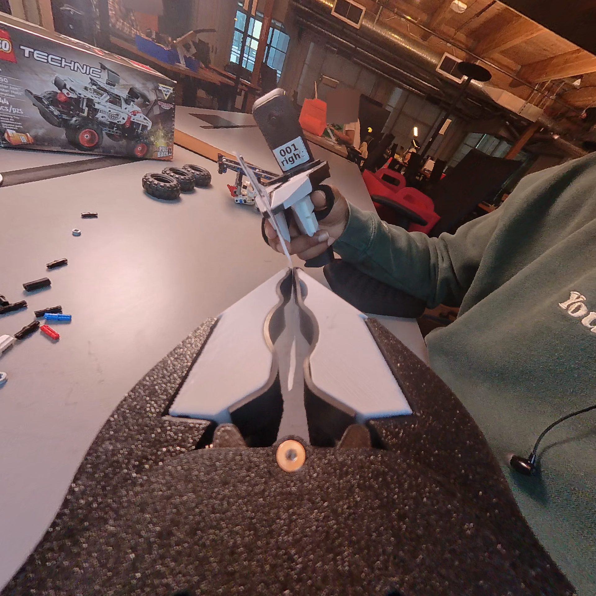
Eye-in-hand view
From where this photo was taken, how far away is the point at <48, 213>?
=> 29.0 cm
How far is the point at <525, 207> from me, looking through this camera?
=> 29.7 cm
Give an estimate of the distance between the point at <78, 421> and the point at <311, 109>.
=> 334.2 cm
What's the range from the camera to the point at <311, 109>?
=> 271.7 cm
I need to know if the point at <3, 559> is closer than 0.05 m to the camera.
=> no
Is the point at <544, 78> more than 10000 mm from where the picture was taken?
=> no
